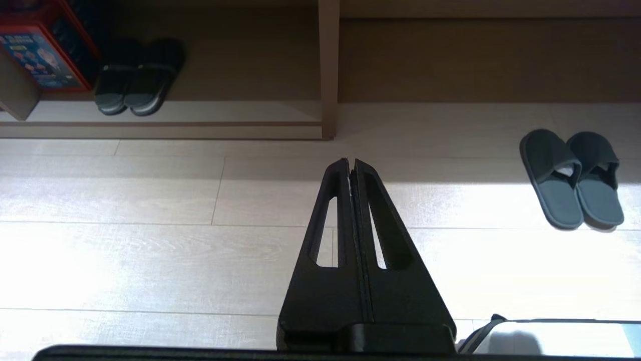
Give me the range from the camera to the spot at x=137, y=149. [centimeters]
88.4
Estimate how far the spot at x=46, y=129 lies from the spot at x=550, y=135 in the physical scene. [centimeters]
133.1
What is the depth value of the spot at x=550, y=135 (centimeters)?
83.6
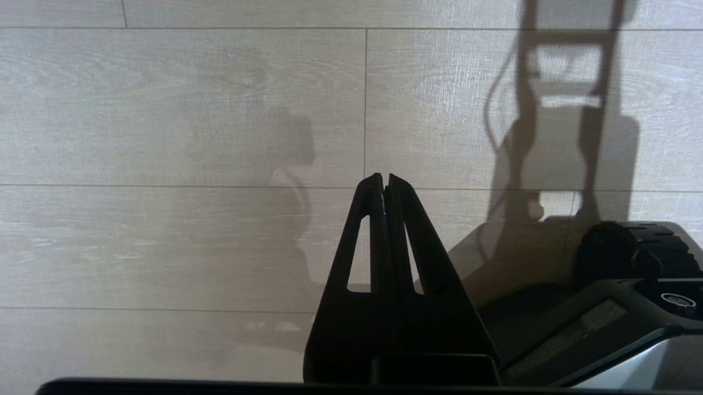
Give me the range from the camera to the spot at x=106, y=115. [centimeters]
45.4
Estimate how far the spot at x=596, y=90 lies from the spot at x=485, y=27 in the physical scene. [centimeters]
16.0
What is the depth value of the spot at x=485, y=27 (centimeters)?
41.5
